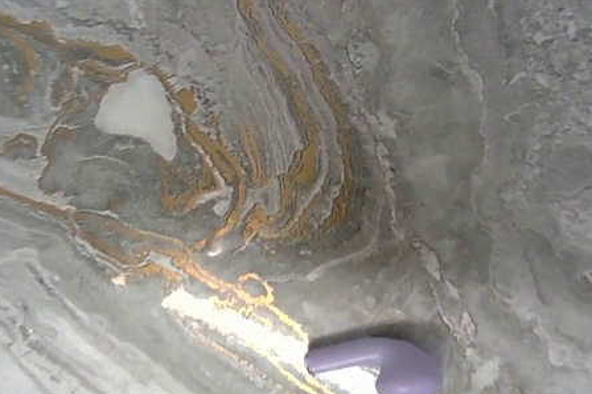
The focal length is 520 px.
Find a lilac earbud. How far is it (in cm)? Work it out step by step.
Pixel: (410, 380)
Opposite edges: (327, 346), (441, 386)
Size in the image = sqrt((441 - 327)**2 + (386 - 346)**2) = 121 px
True size ~ 3.0 cm
Distance = focal length * true size / size in the image = 520 * 3.0 / 121 = 12.9 cm
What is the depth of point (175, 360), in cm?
14.1
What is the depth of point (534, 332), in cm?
12.1
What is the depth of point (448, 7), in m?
0.105
